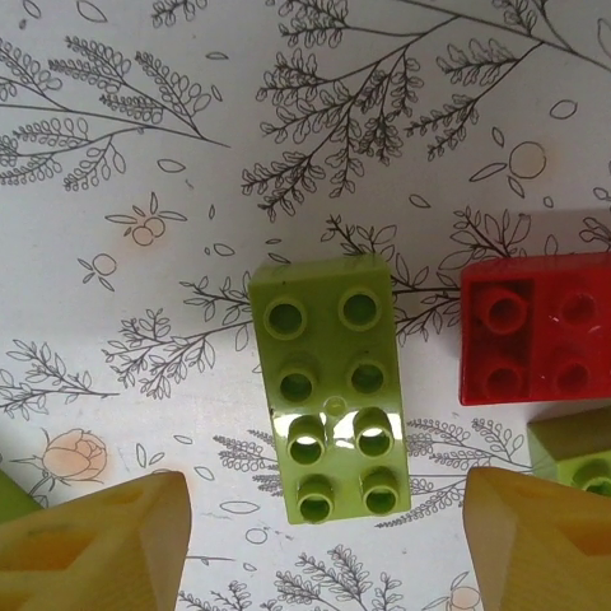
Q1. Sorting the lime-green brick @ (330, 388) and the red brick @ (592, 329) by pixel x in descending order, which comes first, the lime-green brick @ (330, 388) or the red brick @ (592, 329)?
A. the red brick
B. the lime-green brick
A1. A. the red brick

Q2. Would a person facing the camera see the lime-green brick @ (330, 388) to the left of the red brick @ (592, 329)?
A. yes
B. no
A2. B. no

